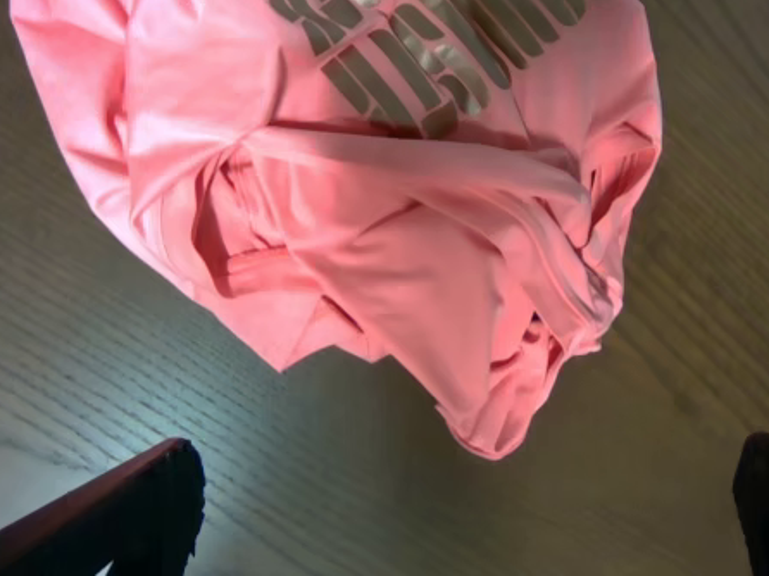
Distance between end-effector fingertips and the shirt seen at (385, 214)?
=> Approx. 7.5 in
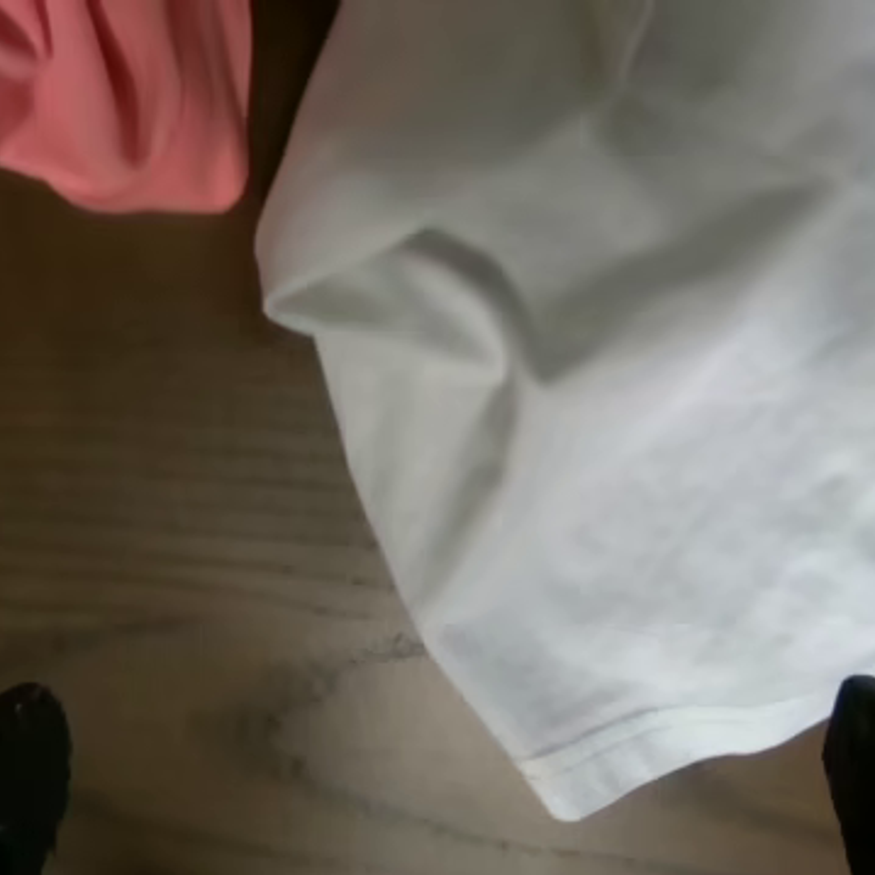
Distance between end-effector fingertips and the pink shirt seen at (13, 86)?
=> Approx. 5.2 in
